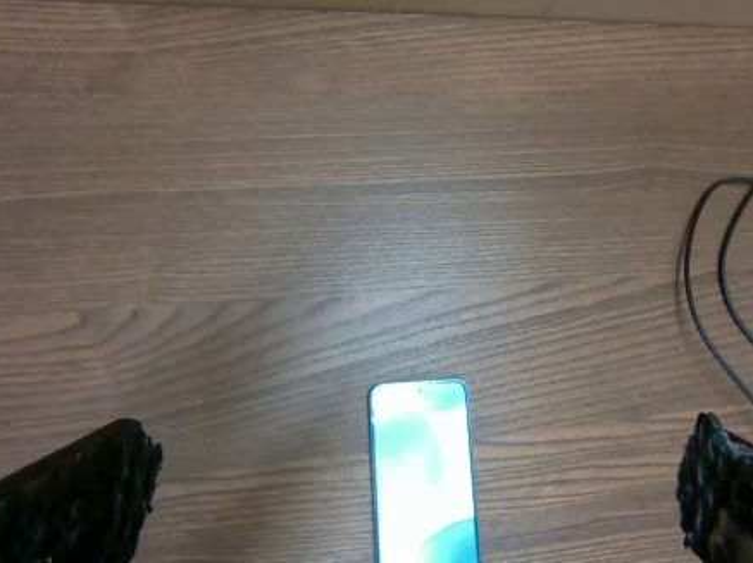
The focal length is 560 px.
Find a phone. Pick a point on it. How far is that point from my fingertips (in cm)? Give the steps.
Where the fingertips would meet: at (419, 452), depth ≈ 9.5 cm
Phone: at (421, 450), depth ≈ 42.3 cm
Ahead = object depth − fingertip depth = 42.3 − 9.5 = 32.8 cm
Right of the fingertips ≈ -0.2 cm
Down from the fingertips ≈ 11.5 cm
Straight-line distance = √(ahead² + right² + down²) = √(32.8² + (-0.2)² + 11.5²) = 34.8 cm
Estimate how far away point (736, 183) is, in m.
0.544
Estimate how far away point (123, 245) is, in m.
0.420
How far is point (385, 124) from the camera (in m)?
0.485
